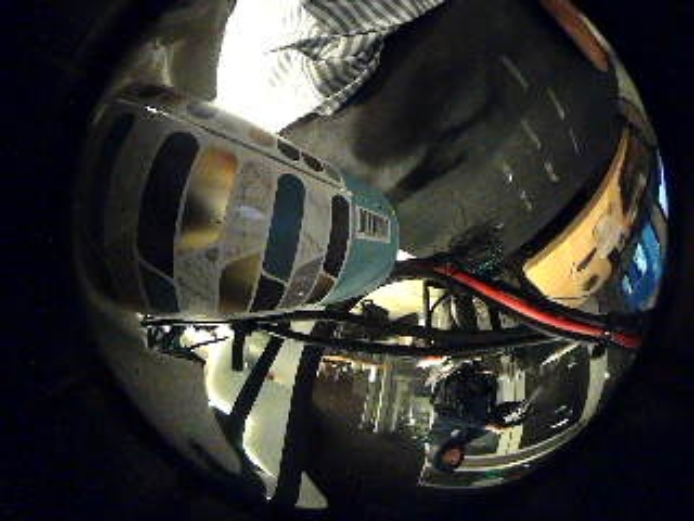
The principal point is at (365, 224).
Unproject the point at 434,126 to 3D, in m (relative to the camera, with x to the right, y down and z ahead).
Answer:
(0.079, -0.113, 0.176)

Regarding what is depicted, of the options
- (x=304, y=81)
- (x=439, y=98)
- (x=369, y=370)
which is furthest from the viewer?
(x=369, y=370)

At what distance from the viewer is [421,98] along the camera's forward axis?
0.16 m

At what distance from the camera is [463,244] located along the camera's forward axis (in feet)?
0.89

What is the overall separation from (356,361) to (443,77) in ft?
9.29

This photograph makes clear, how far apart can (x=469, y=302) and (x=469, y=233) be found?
735 mm

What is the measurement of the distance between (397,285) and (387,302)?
1.760 feet

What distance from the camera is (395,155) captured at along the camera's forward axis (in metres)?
0.21

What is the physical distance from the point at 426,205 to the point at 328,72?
8.23 inches

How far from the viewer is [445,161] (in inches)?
7.80

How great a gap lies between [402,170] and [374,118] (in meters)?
0.08

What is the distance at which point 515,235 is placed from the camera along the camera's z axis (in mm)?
240

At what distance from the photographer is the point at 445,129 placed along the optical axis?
0.571 ft

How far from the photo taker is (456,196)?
0.22 metres

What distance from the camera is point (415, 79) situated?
14.6 centimetres

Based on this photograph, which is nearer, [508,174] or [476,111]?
[476,111]

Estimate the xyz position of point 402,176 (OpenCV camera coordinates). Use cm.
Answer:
(4.5, -6.0, 22.2)

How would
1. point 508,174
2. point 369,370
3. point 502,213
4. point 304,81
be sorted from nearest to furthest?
point 304,81
point 508,174
point 502,213
point 369,370

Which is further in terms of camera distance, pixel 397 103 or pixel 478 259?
pixel 478 259

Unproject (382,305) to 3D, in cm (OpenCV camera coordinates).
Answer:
(18.3, 124.4, 223.2)

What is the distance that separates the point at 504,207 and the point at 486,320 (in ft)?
5.76

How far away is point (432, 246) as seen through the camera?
28.6cm
